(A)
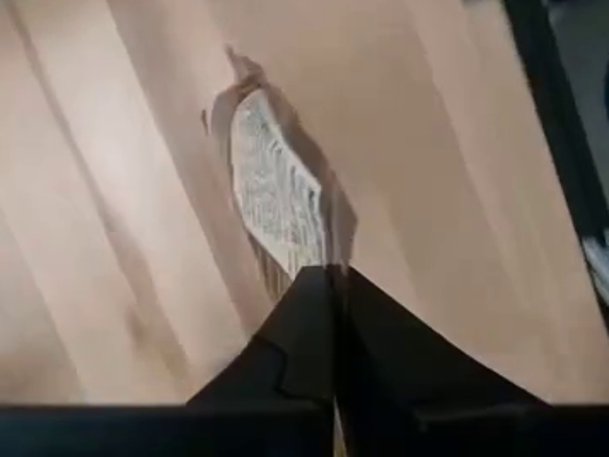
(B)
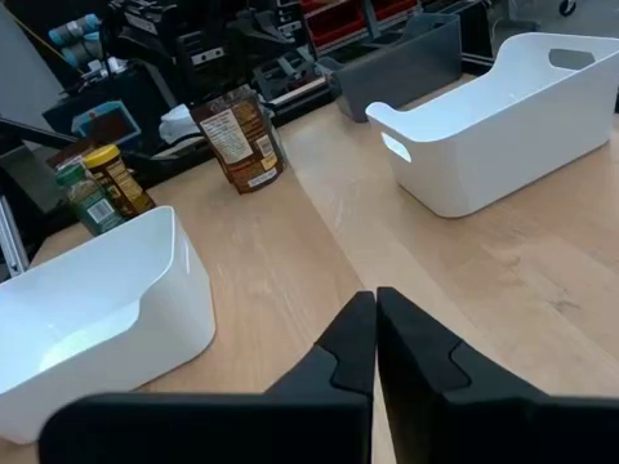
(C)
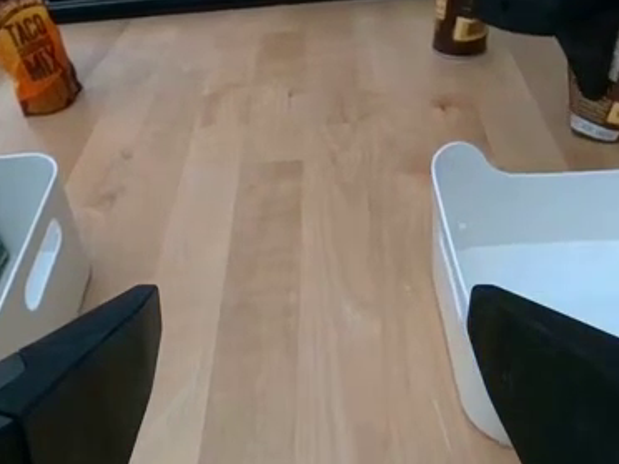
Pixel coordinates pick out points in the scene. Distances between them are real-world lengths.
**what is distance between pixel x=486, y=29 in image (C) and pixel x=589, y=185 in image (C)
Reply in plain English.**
The estimated distance from pixel x=589, y=185 in image (C) to pixel x=486, y=29 in image (C) is 23.7 cm.

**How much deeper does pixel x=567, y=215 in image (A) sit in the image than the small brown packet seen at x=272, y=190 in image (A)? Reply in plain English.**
Pixel x=567, y=215 in image (A) sits deeper in the scene than the small brown packet seen at x=272, y=190 in image (A), by 17.3 cm.

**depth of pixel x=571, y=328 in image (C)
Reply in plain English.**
Pixel x=571, y=328 in image (C) has a depth from the camera of 8.7 cm.

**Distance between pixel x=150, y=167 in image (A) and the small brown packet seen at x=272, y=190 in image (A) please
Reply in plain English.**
The estimated distance from the small brown packet seen at x=272, y=190 in image (A) to pixel x=150, y=167 in image (A) is 16.7 cm.

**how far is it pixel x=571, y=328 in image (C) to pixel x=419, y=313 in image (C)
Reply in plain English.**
The vector from pixel x=571, y=328 in image (C) to pixel x=419, y=313 in image (C) has a length of 23.0 cm.

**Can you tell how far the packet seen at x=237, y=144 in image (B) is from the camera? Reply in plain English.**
The z-distance from the camera to the packet seen at x=237, y=144 in image (B) is 52.3 cm.

